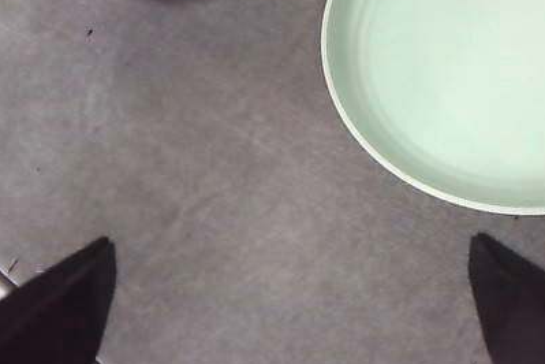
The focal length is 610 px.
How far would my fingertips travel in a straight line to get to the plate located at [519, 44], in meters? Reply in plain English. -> The plate located at [519, 44] is located 0.243 meters from the end effector's fingertips.
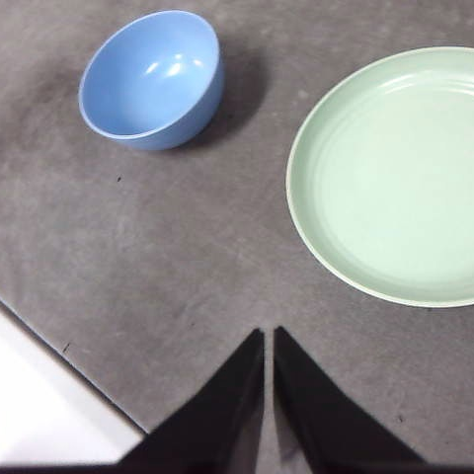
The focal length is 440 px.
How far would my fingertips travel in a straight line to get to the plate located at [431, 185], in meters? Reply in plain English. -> The plate located at [431, 185] is located 0.243 meters from the end effector's fingertips.
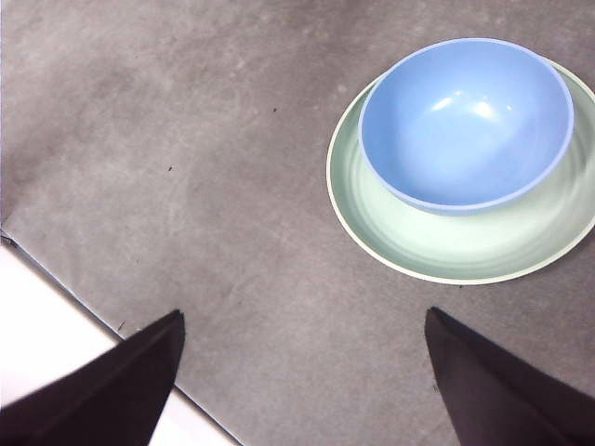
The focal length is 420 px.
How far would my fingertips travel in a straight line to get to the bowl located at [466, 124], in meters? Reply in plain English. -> The bowl located at [466, 124] is located 0.278 meters from the end effector's fingertips.
